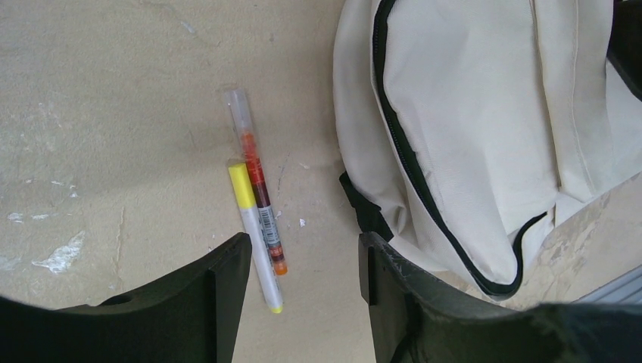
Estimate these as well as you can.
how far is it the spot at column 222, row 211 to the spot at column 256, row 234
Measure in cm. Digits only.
3.0
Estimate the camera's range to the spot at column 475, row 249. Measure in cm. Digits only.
27.6
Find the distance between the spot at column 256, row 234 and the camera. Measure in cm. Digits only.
24.1
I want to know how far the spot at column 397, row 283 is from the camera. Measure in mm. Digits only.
87
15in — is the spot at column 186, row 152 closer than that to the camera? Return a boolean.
True
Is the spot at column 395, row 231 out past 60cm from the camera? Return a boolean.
False
